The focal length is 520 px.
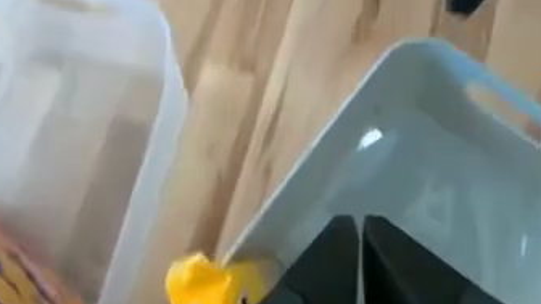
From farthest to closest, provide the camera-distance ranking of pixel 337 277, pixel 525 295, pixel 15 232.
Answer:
pixel 15 232
pixel 525 295
pixel 337 277

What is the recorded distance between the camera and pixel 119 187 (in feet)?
1.07

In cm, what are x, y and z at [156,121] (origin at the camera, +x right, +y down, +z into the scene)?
(-7.0, -1.9, 33.4)

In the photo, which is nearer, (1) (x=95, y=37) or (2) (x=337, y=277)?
(2) (x=337, y=277)

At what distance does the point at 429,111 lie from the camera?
0.29m

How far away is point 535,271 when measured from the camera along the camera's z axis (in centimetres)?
28.0

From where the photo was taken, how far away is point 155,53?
0.34 metres

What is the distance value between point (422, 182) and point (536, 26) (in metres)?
0.13

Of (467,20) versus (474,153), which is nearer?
(474,153)

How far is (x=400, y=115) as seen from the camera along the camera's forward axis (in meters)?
0.30

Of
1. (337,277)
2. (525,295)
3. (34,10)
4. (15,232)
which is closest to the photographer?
(337,277)

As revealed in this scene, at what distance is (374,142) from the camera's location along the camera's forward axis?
0.31m

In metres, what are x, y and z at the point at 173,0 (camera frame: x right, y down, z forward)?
(-0.064, -0.101, 0.353)

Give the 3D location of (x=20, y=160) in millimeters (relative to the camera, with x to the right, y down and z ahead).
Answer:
(-154, 5, 336)

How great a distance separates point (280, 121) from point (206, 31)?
79 millimetres

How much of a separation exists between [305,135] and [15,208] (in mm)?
181

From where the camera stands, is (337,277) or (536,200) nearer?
(337,277)

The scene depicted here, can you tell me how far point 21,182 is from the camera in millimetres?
332

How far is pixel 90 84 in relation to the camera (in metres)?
0.34

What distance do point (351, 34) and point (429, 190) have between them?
0.11m

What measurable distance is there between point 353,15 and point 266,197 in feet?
0.43

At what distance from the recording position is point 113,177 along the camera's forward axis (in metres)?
0.33

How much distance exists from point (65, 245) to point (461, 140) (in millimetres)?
242
